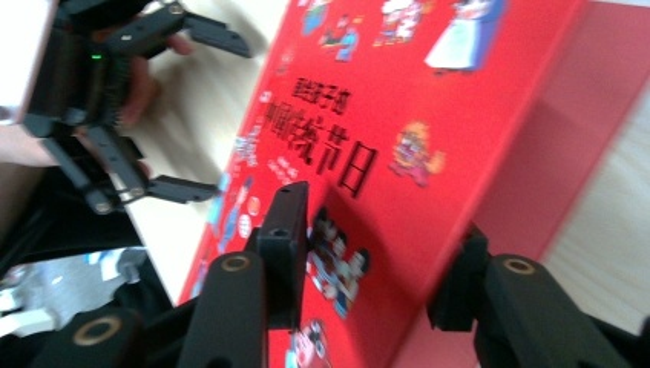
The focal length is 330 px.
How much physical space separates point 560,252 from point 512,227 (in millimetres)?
22

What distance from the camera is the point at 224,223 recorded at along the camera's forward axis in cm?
20.5

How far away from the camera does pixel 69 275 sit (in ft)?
5.58

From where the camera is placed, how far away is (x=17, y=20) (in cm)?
13.7

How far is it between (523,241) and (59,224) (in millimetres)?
499

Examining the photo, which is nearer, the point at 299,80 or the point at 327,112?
the point at 327,112

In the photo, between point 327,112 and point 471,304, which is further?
point 327,112

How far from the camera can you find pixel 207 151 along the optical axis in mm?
244

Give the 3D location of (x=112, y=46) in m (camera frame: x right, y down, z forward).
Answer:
(-0.123, -0.080, 0.192)

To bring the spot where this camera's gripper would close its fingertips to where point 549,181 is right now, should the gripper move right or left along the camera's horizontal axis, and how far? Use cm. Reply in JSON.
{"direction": "right", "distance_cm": 7.9}

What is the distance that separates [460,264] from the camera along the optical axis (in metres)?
0.07

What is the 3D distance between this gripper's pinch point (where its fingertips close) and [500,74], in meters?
0.06

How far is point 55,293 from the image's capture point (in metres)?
1.78

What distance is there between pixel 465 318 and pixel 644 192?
0.10 m

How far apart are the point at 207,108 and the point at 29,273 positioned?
2463 mm

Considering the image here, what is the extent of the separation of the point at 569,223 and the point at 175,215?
9.80 inches

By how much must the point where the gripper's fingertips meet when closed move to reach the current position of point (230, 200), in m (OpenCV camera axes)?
(-0.067, 0.003, 0.093)

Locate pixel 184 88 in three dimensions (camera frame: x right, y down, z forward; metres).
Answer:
(-0.110, -0.076, 0.262)

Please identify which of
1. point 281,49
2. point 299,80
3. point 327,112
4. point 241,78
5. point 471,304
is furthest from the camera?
point 241,78

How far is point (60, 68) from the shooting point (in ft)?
0.57

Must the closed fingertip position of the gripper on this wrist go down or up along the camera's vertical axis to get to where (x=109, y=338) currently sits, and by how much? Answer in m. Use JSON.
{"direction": "down", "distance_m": 0.017}

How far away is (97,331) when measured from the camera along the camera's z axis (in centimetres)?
5.2

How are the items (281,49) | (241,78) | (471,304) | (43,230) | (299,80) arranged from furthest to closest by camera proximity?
(43,230), (241,78), (281,49), (299,80), (471,304)

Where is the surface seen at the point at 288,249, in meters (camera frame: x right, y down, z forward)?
(-0.008, 0.014, 0.072)

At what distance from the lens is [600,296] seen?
123 mm

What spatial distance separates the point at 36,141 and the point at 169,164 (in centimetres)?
8.4
